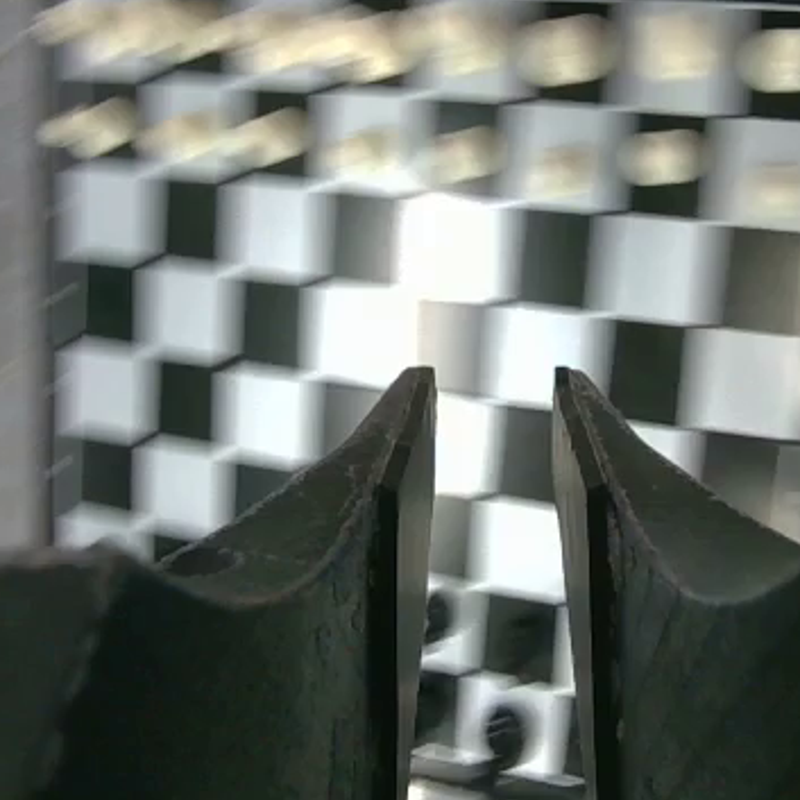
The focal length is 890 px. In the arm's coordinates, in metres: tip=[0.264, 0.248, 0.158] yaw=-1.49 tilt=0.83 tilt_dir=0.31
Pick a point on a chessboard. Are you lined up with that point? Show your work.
Chessboard: pixel (338, 168)
Spot straight below the gripper: (591, 308)
Error right in the picture ≈ -0.082 m
Error up in the picture ≈ 0.045 m
Picture right, in the arm's axes = (cos(yaw), sin(yaw)) = (cos(-1.49), sin(-1.49)) = (0.081, -0.997)
Picture up, in the arm's axes = (-sin(yaw), cos(yaw)) = (0.997, 0.081)
Move = error right × picture right + error up × picture up = -0.082 × (0.081, -0.997) + 0.045 × (0.997, 0.081) = (0.038, 0.085) m
Goal = tip + move = (0.264, 0.248) + (0.038, 0.085) = (0.302, 0.333) m
Distance to move = √(0.038² + 0.085²) = 0.093 m
Lined up (within 0.02 m)? 0.093 ≥ 0.02, so no
